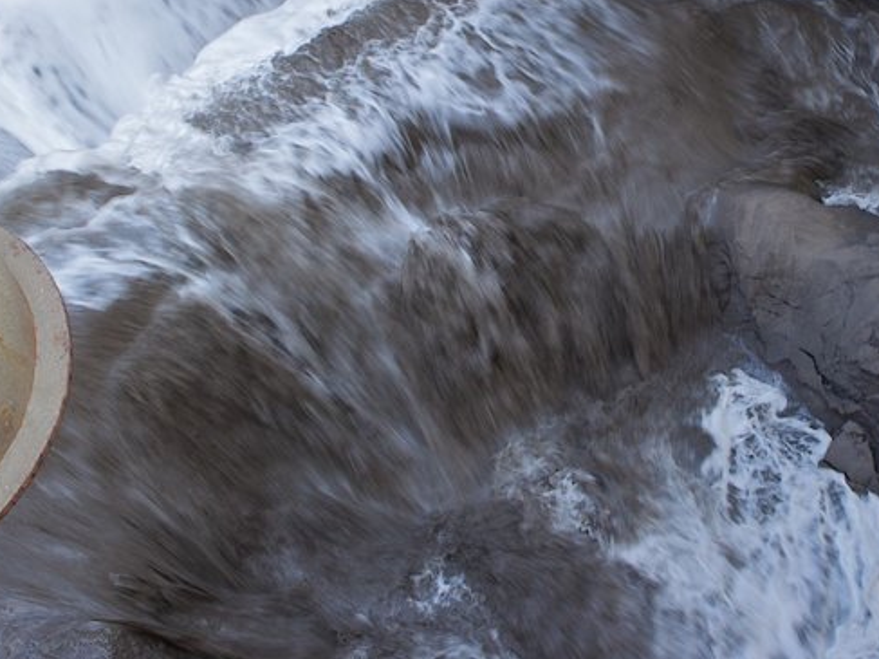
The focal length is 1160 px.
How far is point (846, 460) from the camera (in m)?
3.680
